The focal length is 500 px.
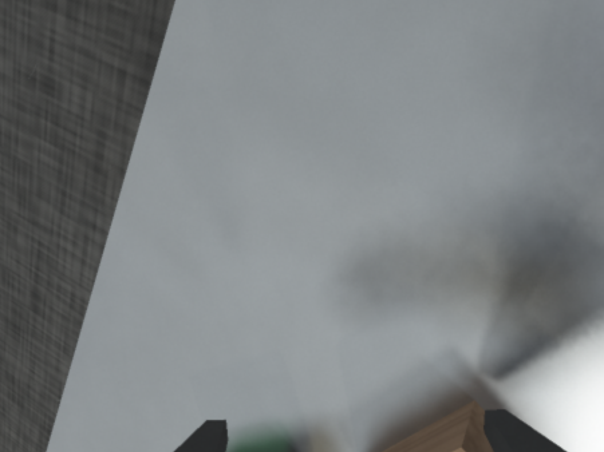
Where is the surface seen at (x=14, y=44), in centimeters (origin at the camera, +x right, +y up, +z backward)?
(-12.3, 7.7, -22.0)

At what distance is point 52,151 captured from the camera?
227 millimetres

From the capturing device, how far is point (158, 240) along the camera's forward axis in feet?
0.692

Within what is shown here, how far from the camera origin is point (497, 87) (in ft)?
0.449

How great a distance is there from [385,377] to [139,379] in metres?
0.127

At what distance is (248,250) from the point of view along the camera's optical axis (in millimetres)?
191

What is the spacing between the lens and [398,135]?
153mm

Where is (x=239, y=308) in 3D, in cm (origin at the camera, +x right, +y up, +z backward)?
(-2.5, -3.3, -20.1)

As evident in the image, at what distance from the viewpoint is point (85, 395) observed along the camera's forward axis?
0.873ft

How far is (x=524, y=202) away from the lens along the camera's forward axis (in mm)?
141

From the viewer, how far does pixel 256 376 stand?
20.6 centimetres

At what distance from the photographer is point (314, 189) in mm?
171

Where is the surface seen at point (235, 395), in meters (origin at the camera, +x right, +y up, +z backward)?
(-0.029, -0.073, -0.215)

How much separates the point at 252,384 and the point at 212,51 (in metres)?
0.131
